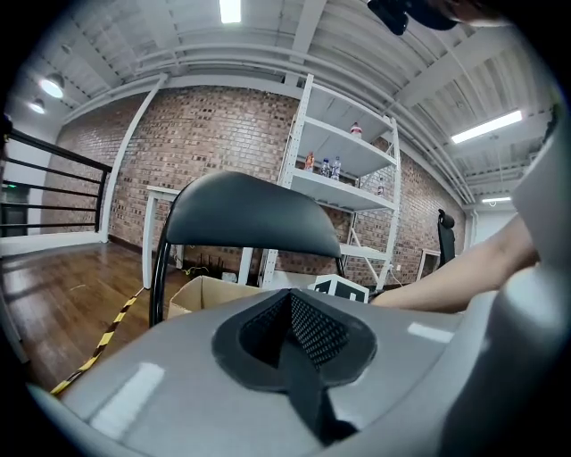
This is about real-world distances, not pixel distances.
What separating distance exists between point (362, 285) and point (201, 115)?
3.107 metres

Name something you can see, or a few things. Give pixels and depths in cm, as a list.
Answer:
- backrest (240, 211): 27.4 cm

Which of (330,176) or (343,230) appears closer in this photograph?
(330,176)

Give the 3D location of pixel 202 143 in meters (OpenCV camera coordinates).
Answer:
(-0.947, -0.938, 1.256)

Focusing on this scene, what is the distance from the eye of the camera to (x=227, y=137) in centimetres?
130.7

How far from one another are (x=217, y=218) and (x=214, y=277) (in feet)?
4.295

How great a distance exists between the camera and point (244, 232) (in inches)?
10.60

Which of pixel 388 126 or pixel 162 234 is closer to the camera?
pixel 162 234

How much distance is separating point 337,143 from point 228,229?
1.153 meters

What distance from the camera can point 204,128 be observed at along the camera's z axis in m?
1.246

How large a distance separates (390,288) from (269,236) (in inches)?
97.12

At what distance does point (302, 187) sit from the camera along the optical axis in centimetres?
110.0

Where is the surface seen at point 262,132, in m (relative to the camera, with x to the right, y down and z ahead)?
(-0.268, -1.080, 1.375)

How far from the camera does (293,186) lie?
42.95 inches

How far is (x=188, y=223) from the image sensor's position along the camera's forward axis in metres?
0.204

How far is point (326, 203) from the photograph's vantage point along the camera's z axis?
1.479 meters

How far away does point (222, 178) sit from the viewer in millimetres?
273
